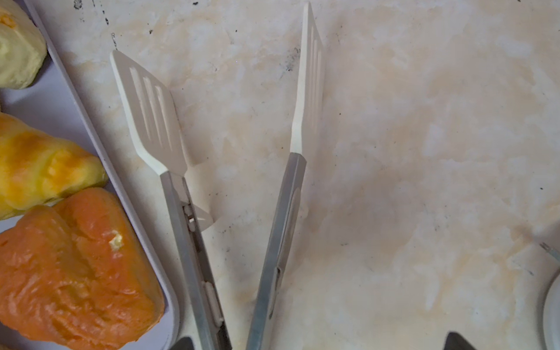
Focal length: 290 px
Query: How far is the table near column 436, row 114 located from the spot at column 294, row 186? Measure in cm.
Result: 11.3 cm
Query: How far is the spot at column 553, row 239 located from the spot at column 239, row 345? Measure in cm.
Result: 20.9 cm
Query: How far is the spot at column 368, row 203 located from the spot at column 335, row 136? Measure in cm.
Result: 5.2 cm
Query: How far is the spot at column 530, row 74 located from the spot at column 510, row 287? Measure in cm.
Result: 13.7 cm
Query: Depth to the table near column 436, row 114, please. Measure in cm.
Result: 19.7 cm
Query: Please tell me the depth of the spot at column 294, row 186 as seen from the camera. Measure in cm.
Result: 17.5 cm
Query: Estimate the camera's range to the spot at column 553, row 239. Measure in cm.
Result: 15.9 cm
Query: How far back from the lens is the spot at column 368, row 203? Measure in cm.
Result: 19.5 cm
